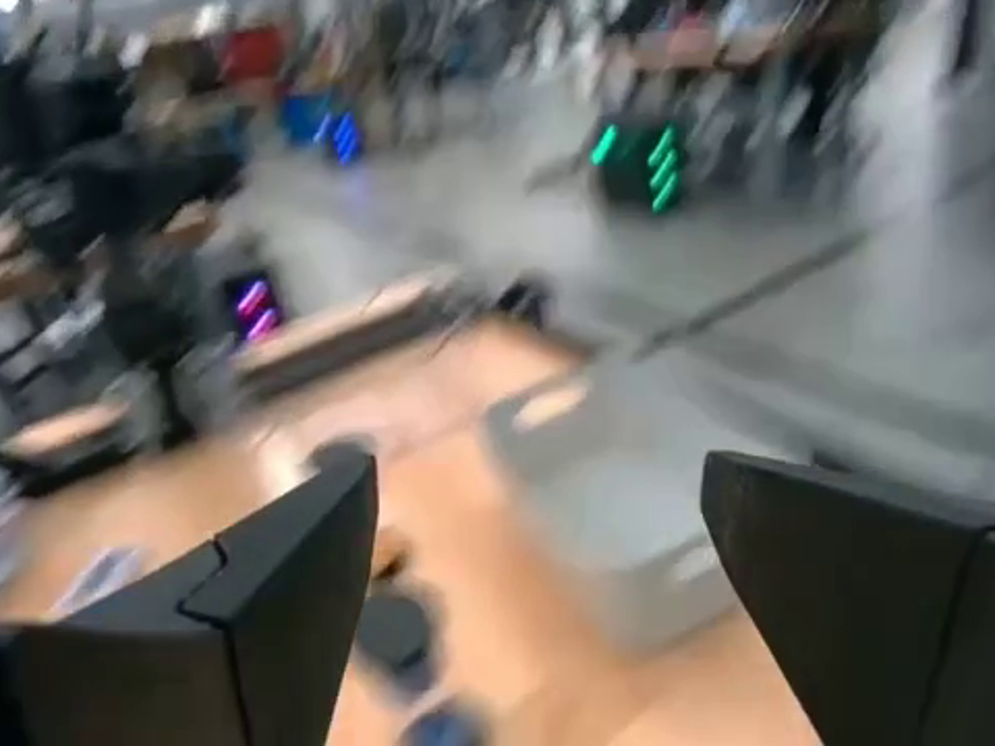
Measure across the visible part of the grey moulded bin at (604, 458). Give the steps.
Real span ≈ 14.4 cm
Edges: (548, 553), (726, 427)
Apparent span = √((726 - 548)² + (553 - 427)²) = 218 px
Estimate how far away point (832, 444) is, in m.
1.797
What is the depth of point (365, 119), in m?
5.072
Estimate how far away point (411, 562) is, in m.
0.490
